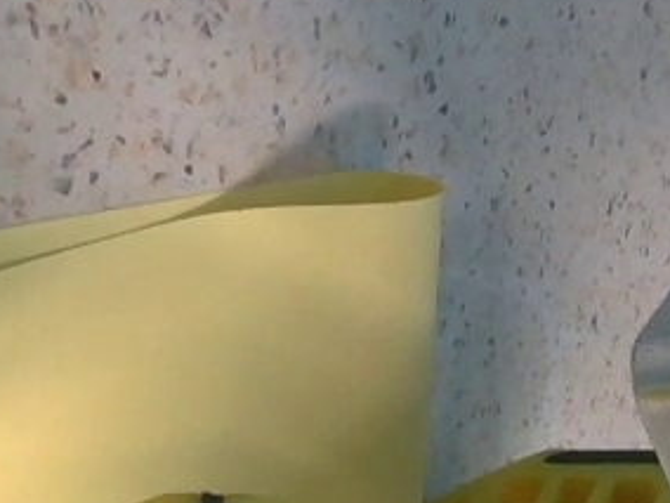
Query: Depth of point x=17, y=414 from the viewer? (in centimeters)
Result: ~11.8 cm
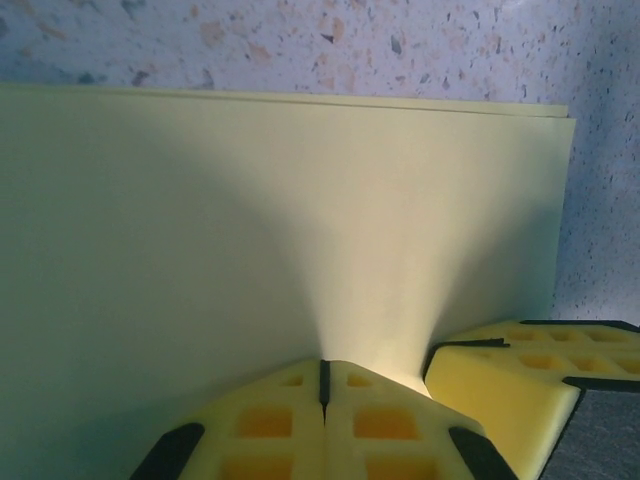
Query: Depth of point x=491, y=70 from the viewer? (in centimeters)
Result: ~11.4 cm
